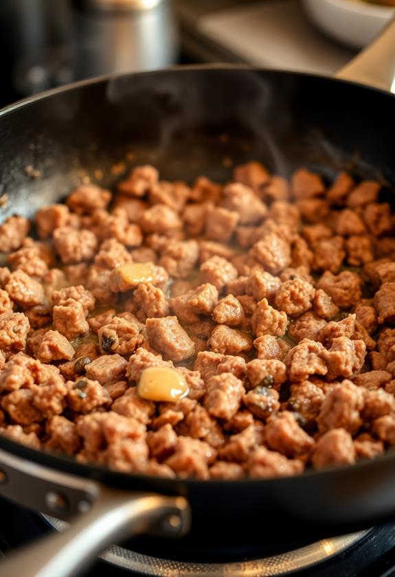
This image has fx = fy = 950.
Before I go further, how long is the melted butter pat at (162, 385)? Somewhere around 2.7 centimetres.
How far back from the lens is the cooked meat chunk at (272, 464)? It's roughly 46.4 centimetres from the lens.
The cooked meat chunk at (272, 464) — real length? 2.7 centimetres or so.
